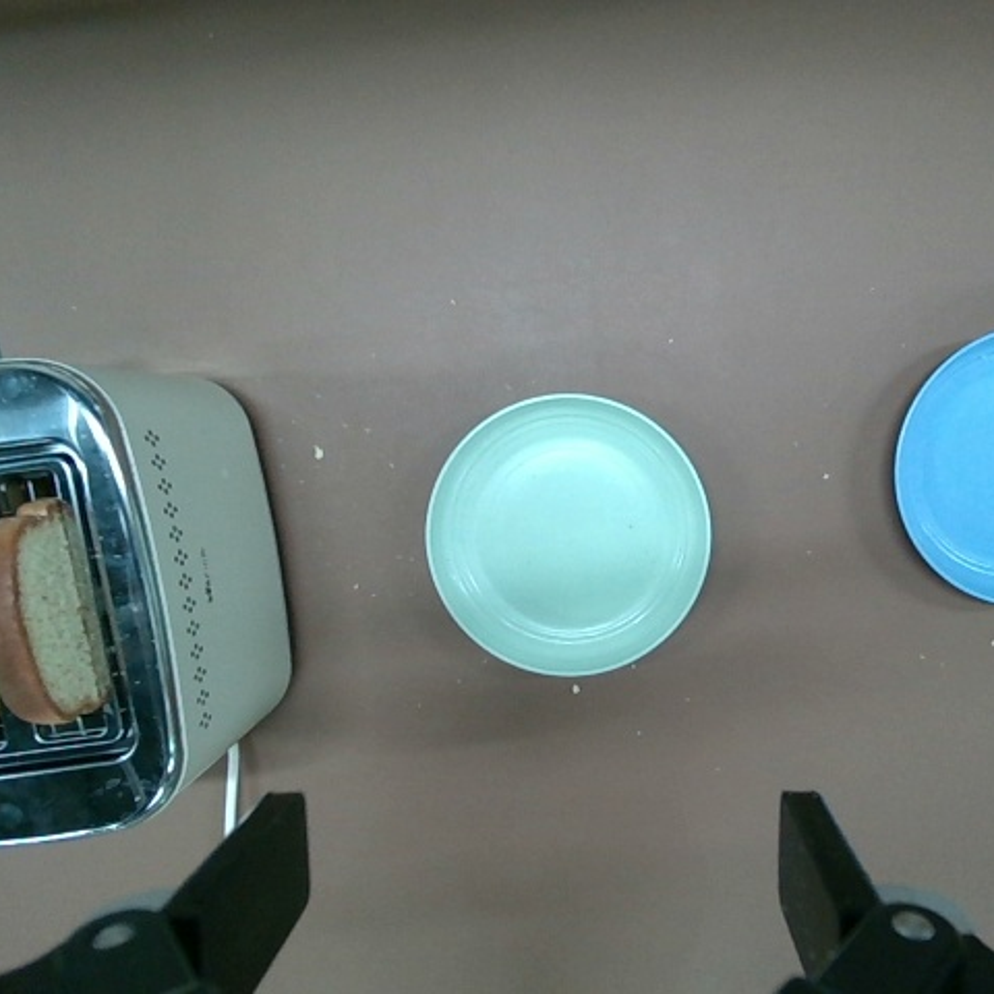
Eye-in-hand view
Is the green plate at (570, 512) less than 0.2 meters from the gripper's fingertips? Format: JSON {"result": false}
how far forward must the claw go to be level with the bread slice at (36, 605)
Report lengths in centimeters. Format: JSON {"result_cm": 20.5}
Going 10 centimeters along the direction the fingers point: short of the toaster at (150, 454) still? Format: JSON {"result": true}
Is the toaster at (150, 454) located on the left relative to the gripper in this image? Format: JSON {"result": true}
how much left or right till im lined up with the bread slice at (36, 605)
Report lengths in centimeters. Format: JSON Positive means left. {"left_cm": 25.1}
